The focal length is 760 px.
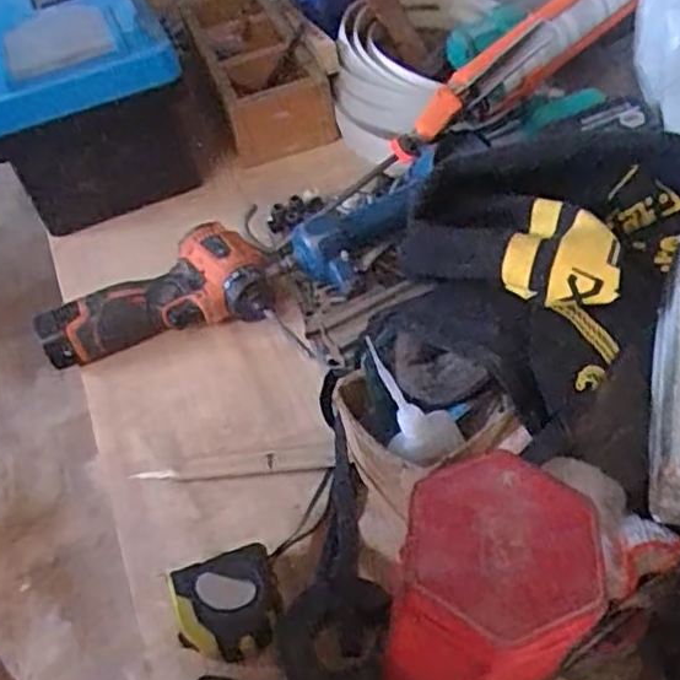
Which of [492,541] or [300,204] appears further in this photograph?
[300,204]

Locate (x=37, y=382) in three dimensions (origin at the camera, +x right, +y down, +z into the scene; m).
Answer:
(-0.853, 0.119, 2.153)

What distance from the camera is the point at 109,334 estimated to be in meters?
0.695

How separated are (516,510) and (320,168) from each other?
2.072 ft

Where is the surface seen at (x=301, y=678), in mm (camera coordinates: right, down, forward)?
(-24, 210, 479)

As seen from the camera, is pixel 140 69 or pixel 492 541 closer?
pixel 492 541

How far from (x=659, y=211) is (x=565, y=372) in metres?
0.149

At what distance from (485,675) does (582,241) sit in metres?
0.248

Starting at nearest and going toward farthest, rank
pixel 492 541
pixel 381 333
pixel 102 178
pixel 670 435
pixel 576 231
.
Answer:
pixel 492 541, pixel 670 435, pixel 576 231, pixel 381 333, pixel 102 178

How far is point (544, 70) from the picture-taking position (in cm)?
75.9

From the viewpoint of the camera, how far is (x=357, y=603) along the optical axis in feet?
1.625

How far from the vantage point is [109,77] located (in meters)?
0.724

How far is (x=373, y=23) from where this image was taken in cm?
84.9

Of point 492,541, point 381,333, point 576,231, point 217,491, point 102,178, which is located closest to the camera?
point 492,541

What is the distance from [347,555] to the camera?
0.517m

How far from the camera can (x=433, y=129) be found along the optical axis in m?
0.686

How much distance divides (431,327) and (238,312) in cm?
25.6

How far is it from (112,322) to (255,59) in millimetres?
430

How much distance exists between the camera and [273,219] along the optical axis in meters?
0.784

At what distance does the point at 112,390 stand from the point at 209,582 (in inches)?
9.24

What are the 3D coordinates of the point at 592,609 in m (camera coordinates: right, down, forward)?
(0.106, 0.113, 0.322)

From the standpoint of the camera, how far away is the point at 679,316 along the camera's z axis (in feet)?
1.420

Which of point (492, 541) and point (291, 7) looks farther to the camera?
point (291, 7)
